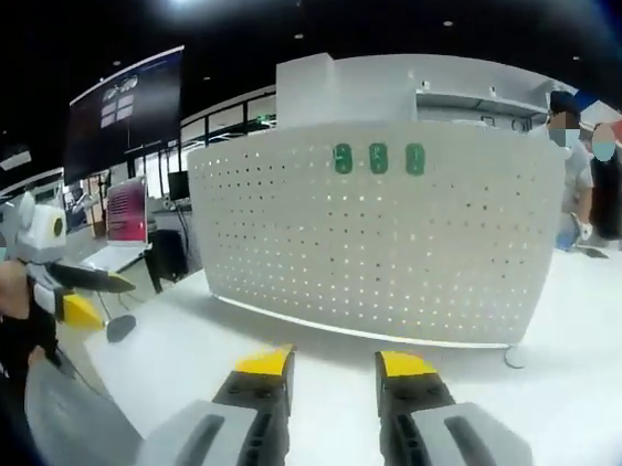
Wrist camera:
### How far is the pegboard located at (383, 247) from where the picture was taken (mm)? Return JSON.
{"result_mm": 336}

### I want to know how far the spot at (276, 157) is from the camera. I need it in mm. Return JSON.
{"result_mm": 370}

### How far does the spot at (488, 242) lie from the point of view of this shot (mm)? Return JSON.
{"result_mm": 263}

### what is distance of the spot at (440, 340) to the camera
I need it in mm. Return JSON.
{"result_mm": 335}

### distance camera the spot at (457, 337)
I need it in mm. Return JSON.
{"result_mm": 318}

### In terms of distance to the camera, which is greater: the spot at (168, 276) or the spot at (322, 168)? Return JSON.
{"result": "spot at (168, 276)"}

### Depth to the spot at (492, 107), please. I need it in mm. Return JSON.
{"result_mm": 1580}

